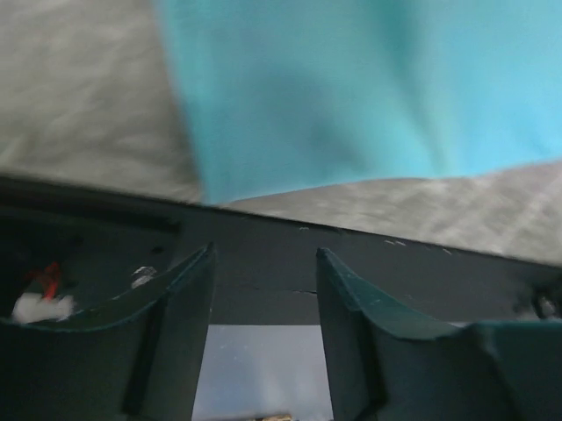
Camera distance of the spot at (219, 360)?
Approximately 34.2 centimeters.
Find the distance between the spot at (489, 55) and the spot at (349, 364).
My estimate is 15.3 centimeters.
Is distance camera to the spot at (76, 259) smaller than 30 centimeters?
yes
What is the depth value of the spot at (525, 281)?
Estimated at 36.0 centimeters.
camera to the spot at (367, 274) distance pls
Looks like 27.4 centimeters.
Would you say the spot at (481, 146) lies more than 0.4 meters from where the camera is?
no
